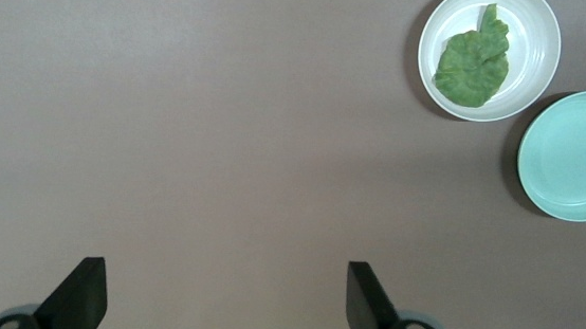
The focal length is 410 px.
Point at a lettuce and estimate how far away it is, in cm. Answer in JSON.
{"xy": [472, 62], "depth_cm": 58.4}
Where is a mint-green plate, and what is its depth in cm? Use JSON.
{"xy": [556, 159], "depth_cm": 61.3}
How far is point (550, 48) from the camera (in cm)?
57.6
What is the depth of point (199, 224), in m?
0.659
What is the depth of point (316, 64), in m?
0.610
